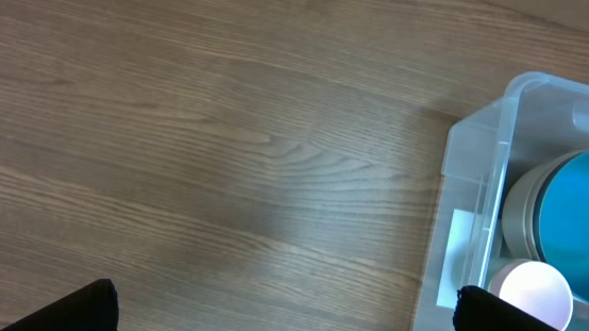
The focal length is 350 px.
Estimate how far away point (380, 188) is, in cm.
44.1
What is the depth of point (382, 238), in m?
0.438
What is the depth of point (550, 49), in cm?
46.7
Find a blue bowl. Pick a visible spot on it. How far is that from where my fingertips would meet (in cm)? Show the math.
Where the fingertips would meet: at (287, 298), depth ≈ 9.5 cm
Blue bowl: at (582, 221), depth ≈ 41.8 cm
Forward = object depth − fingertip depth = 41.8 − 9.5 = 32.3 cm
Right of the fingertips ≈ 35.8 cm
Down from the fingertips ≈ 2.2 cm
Straight-line distance = √(forward² + right² + down²) = √(32.3² + 35.8² + 2.2²) = 48.3 cm
